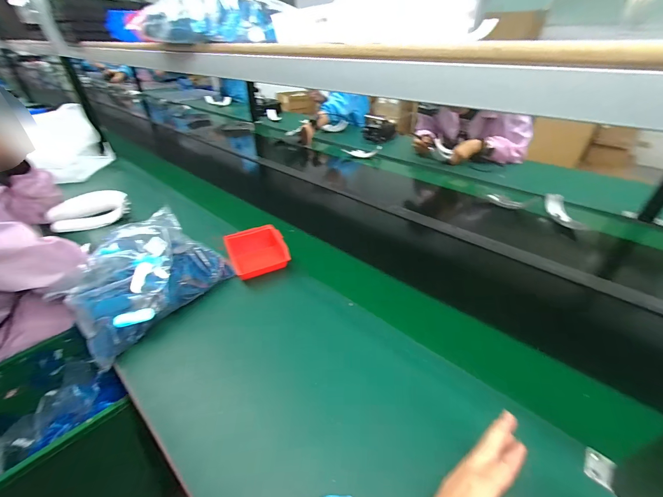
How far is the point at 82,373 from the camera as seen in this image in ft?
2.73

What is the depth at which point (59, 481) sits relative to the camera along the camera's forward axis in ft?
2.69

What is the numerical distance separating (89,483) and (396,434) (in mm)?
985

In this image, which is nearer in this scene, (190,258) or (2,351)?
(190,258)

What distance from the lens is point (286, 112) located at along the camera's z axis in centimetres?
219.9

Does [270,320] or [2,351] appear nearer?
[270,320]

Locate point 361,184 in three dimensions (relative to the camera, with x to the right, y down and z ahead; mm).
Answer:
(234, -500, 2281)

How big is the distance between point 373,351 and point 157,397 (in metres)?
0.39

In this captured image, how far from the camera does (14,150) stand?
734 mm

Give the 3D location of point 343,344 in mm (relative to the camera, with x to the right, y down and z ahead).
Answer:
(26, 205, 618)

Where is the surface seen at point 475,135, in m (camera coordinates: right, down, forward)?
(0.684, -0.537, 1.375)

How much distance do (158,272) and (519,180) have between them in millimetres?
1475

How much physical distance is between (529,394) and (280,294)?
51.9 cm

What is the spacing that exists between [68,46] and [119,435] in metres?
1.44

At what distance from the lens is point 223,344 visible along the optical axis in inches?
21.47

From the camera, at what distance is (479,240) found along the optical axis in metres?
0.86

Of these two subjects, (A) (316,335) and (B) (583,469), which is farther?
(A) (316,335)

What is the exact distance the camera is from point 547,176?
1.36m

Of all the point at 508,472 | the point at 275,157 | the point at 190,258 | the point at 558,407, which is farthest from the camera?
the point at 275,157

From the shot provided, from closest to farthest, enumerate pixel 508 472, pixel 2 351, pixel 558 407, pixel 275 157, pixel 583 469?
1. pixel 508 472
2. pixel 583 469
3. pixel 558 407
4. pixel 2 351
5. pixel 275 157

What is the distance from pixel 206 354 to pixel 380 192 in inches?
79.98

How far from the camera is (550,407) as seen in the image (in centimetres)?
49.1

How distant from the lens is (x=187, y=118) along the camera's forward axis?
2396 millimetres
